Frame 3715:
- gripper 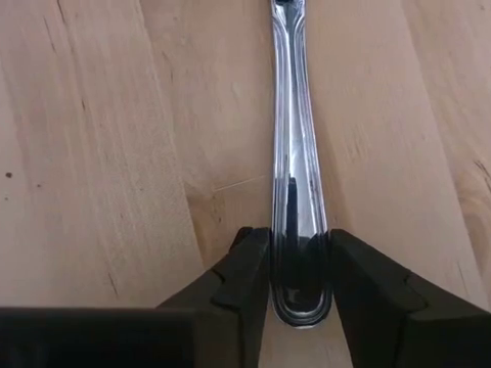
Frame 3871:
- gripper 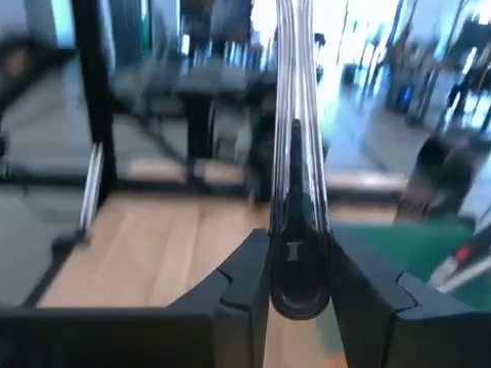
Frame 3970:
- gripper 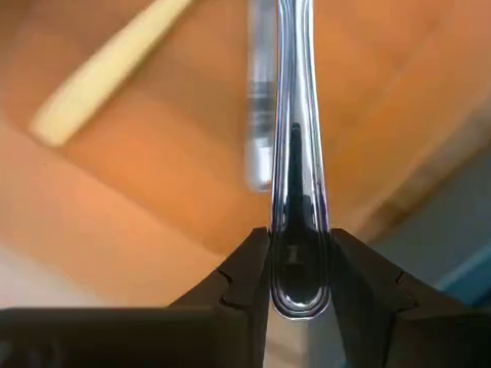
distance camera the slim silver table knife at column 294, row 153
104 mm
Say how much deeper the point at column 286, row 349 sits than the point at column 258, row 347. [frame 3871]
349 mm
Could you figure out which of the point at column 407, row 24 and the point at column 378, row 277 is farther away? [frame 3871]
the point at column 407, row 24
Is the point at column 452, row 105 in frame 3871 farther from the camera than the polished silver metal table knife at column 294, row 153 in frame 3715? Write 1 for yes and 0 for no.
1
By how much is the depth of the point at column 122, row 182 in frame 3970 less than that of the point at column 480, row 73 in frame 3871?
3282 mm
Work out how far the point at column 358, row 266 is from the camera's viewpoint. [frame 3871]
77 mm
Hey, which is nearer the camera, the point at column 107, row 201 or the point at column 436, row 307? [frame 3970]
the point at column 436, row 307
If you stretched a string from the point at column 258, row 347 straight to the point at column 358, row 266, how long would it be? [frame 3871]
30 mm
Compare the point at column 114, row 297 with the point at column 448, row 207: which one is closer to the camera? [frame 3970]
the point at column 448, row 207
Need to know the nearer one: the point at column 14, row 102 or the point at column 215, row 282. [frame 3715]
the point at column 215, row 282
